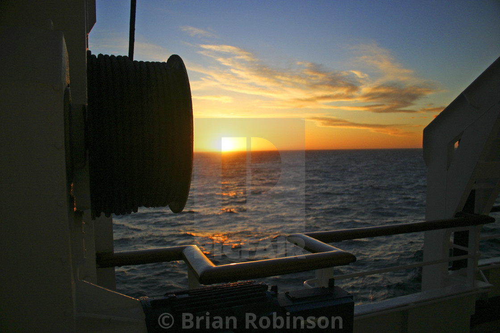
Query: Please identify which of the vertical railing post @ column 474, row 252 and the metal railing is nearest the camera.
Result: the metal railing
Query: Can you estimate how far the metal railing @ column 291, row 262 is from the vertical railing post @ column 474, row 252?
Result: 8.4 feet
